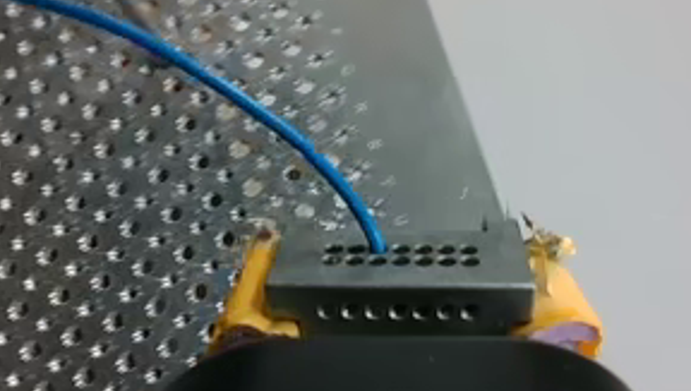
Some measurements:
Q1. What's the depth of the perforated desk at column 37, row 284 in this frame in centimeters? Number only.
A1. 37.2

Q2. Tell me the distance from the viewpoint to the spot at column 99, row 380. Report lengths in centimeters. Number only.
A2. 36.1

Q3. Estimate depth: the spot at column 51, row 77. Report lengths in centimeters. Number only.
A3. 38.6

Q4. What's the range from the camera to the spot at column 61, row 101 in centimeters? Number only.
A4. 38.4

